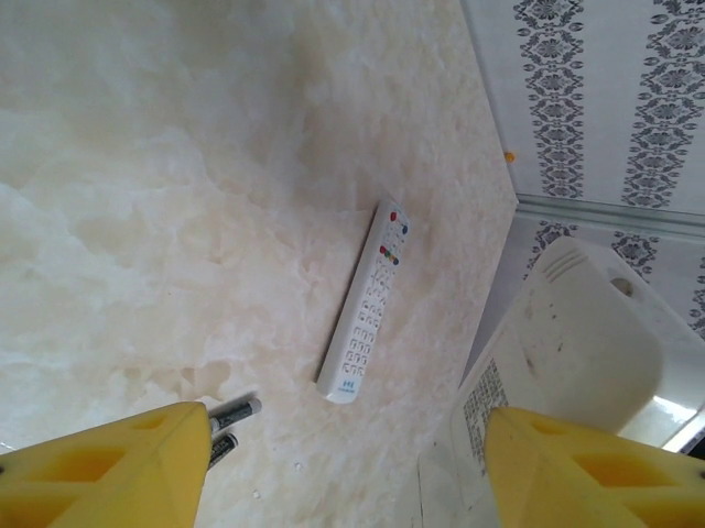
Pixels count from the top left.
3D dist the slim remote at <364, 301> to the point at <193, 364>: 160 millimeters
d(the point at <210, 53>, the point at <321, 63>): 93 millimeters
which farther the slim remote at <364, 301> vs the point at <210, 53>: The slim remote at <364, 301>
